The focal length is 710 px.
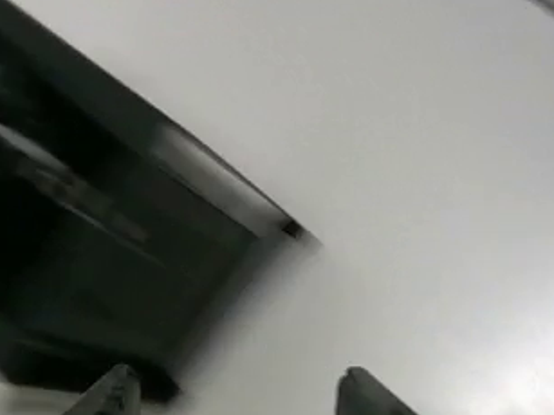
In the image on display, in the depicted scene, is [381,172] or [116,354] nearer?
[116,354]

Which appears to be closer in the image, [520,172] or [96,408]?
[96,408]

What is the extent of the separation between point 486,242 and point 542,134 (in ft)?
0.182

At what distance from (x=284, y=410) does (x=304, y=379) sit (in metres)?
0.017

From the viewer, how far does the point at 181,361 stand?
332mm

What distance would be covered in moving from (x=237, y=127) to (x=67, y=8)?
16.6 cm

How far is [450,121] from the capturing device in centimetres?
34.6

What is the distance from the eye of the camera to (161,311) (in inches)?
11.73

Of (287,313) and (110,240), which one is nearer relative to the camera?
(110,240)

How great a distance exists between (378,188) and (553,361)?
0.113m

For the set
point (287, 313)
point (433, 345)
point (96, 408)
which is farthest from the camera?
point (287, 313)

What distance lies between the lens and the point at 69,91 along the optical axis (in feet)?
0.861

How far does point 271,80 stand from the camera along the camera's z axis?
39.2 centimetres

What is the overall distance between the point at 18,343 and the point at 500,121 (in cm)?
23.3

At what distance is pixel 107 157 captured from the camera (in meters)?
0.257

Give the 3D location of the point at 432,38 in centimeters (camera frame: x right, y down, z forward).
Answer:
(7.7, -8.3, 36.4)

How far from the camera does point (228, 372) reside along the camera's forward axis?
34.6 cm

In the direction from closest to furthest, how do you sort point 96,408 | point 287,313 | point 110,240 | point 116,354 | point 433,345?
point 96,408 → point 110,240 → point 116,354 → point 433,345 → point 287,313

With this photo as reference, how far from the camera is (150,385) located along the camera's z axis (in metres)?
0.321

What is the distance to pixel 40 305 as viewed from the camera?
0.254 meters

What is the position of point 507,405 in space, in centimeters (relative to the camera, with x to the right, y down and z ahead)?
(9.7, 8.3, 29.4)

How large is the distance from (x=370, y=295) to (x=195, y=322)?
0.271 ft

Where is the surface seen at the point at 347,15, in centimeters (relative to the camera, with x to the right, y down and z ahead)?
(3.7, -10.1, 38.7)
